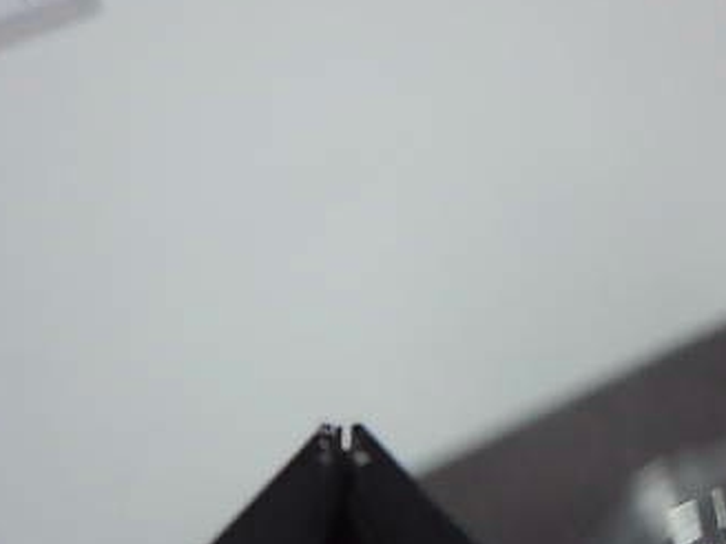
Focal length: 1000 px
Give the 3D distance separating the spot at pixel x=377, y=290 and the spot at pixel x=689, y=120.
33.2 cm

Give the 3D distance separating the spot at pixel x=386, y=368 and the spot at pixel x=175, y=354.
18.7 cm

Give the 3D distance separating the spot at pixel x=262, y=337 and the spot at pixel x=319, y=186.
13.6 cm

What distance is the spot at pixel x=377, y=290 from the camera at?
86.9 cm

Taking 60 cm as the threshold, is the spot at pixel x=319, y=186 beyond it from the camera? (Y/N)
Y

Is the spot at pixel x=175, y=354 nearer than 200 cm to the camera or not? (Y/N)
Y

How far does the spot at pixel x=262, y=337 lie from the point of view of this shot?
84.5 cm

